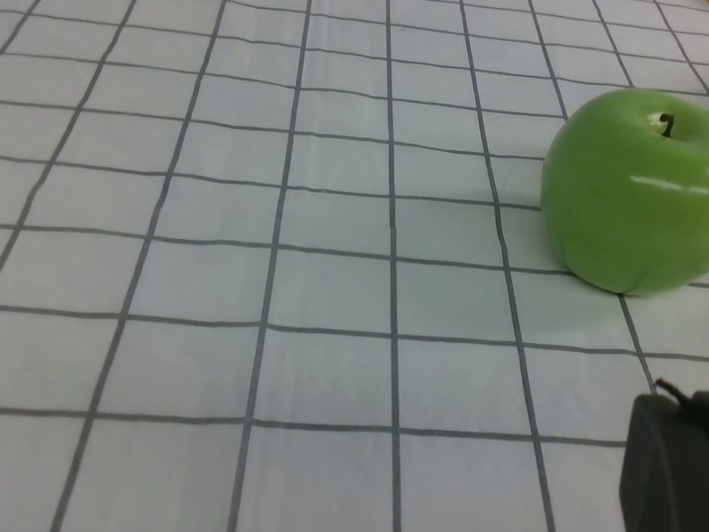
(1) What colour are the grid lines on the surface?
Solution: Dark grey
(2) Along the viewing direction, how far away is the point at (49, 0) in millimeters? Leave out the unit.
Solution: 409
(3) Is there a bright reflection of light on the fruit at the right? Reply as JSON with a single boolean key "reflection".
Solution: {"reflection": true}
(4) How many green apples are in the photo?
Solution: There is one green apple.
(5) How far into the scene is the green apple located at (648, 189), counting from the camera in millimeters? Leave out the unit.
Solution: 252
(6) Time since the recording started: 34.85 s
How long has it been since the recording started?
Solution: 34.85 s
